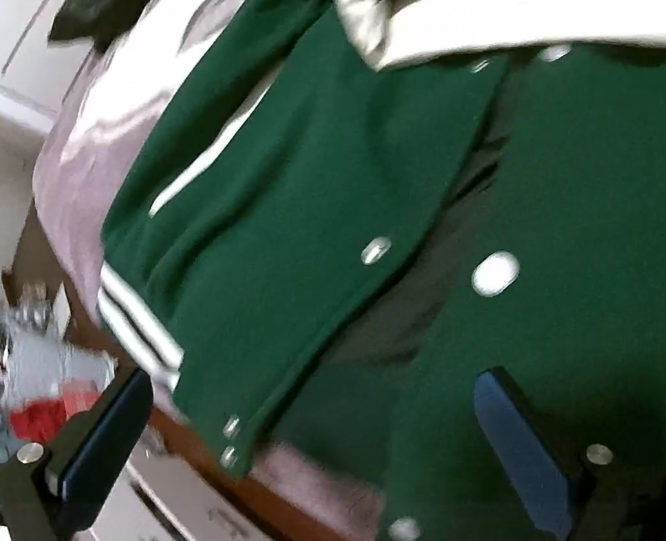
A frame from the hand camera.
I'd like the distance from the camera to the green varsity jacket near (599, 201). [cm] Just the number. 13.1
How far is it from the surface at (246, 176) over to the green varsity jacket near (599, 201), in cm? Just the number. 20.0
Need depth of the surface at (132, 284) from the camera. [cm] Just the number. 26.1
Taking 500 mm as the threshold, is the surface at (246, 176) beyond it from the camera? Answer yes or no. no
